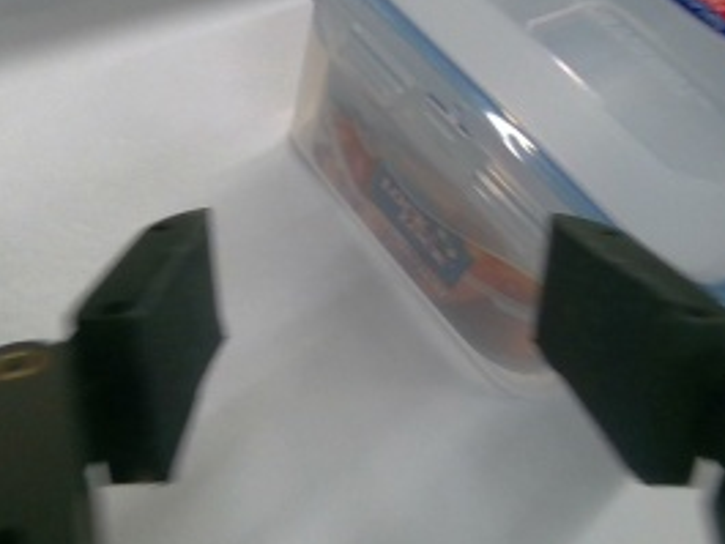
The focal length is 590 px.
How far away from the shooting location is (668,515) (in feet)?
0.505

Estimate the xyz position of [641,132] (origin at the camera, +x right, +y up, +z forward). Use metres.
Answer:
(0.058, 0.029, 0.125)

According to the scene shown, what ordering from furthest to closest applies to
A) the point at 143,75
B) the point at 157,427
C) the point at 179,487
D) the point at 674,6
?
1. the point at 143,75
2. the point at 674,6
3. the point at 179,487
4. the point at 157,427

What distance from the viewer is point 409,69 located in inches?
5.03

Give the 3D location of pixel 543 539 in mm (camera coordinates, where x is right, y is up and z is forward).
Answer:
(42, -63, 141)

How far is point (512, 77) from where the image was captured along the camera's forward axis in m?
0.124

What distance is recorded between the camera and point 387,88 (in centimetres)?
13.6

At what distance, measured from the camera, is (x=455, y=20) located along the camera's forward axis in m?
0.128

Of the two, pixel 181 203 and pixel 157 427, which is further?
pixel 181 203

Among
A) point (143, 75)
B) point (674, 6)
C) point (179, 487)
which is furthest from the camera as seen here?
point (143, 75)

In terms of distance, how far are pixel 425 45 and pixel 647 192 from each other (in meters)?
0.053

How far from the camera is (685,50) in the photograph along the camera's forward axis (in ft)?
0.458

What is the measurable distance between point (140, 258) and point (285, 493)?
6.9cm

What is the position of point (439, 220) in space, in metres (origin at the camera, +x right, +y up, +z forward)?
(0.019, 0.013, 0.147)

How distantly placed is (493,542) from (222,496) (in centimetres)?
6.3

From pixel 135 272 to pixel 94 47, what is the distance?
134 mm

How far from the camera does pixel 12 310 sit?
0.133 metres

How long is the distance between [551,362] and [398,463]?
0.174 feet

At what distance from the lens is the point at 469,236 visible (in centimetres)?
14.3

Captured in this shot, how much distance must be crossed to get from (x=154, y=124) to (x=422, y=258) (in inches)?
3.49

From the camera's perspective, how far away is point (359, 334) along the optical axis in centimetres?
15.6

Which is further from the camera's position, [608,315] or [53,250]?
[53,250]

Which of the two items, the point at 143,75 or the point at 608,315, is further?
the point at 143,75
